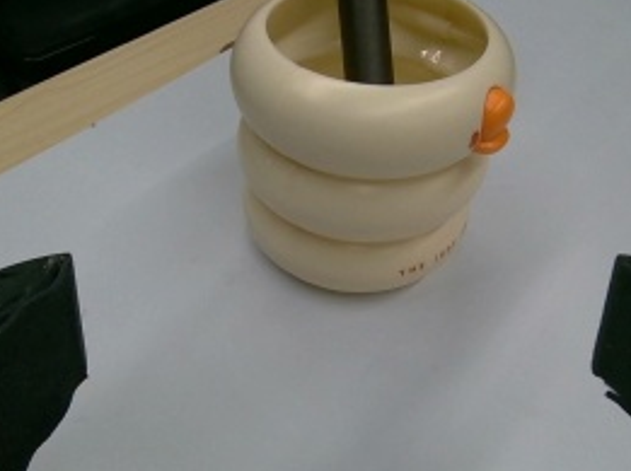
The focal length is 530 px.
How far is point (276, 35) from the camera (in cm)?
20.3
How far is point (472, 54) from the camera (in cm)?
19.6
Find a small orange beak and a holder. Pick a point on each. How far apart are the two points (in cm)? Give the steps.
Small orange beak: pixel (494, 119), depth ≈ 16.8 cm
Holder: pixel (371, 150), depth ≈ 16.7 cm
Gap in the image plane ≈ 4.1 cm
Depth gap = 16.8 − 16.7 = 0.1 cm
Straight-line distance = √(gap in the image plane² + depth gap²) = √(4.1² + 0.1²) = 4.1 cm
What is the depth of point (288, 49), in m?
0.214
